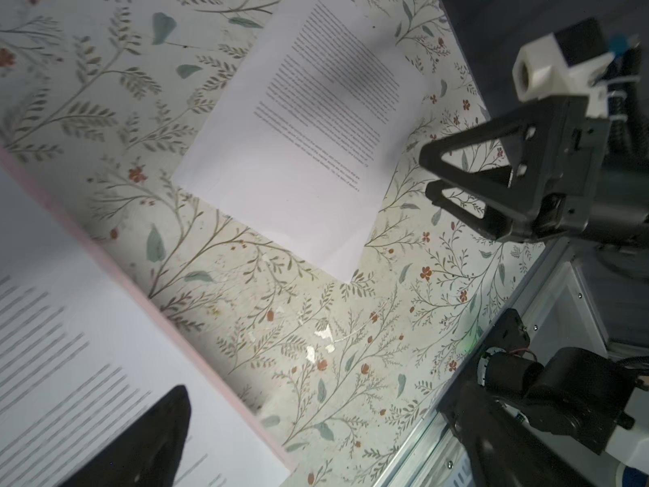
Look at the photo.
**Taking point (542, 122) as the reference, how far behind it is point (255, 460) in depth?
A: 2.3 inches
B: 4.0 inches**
A: 2.3 inches

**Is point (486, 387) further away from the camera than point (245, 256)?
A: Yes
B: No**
A: Yes

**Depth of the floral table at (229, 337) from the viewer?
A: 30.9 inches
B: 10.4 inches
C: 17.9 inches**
B: 10.4 inches

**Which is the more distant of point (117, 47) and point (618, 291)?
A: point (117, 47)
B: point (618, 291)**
B: point (618, 291)

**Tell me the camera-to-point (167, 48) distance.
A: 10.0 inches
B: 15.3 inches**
A: 10.0 inches

